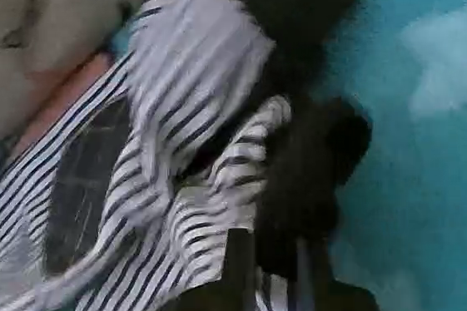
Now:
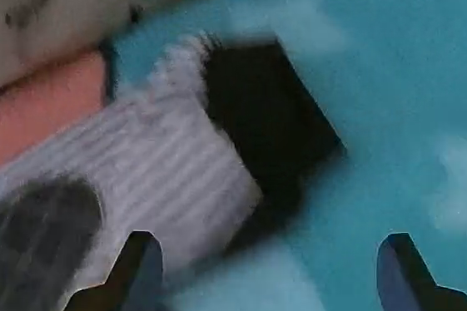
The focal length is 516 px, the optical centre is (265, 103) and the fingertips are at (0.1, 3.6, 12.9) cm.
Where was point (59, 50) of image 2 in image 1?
[66, 62]
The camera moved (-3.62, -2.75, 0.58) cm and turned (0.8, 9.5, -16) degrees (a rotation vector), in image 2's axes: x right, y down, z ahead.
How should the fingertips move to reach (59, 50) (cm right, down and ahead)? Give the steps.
Same point in image 1: (66, 62)
Lens distortion: significant, but it mostly cancels in the depth
With the camera's turn undone = (66, 62) rotated by (-0.8, -9.5, 16) degrees = (-18, -4)
Disparity in x = -18 - 59 = -77 px
Pixels from centre = -18 - 265 = -283 px
Depth = (focal length * move right - pixels from centre * move ahead) / disparity = (516 * (-3.62) - (-283) * 0.58) / (-77) = (-1867.92 - (-164.14)) / (-77) = -1703.78 / (-77) = 22.1 cm
Right of the camera ≈ -9.4 cm
Down from the camera ≈ -2.5 cm
From the fingertips = (right, down, depth) - fingertips = (-9.4, -2.5, 22.1) - (0.1, 3.6, 12.9) = (-9.5, -6.1, 9.2) cm
Between the fingers? no
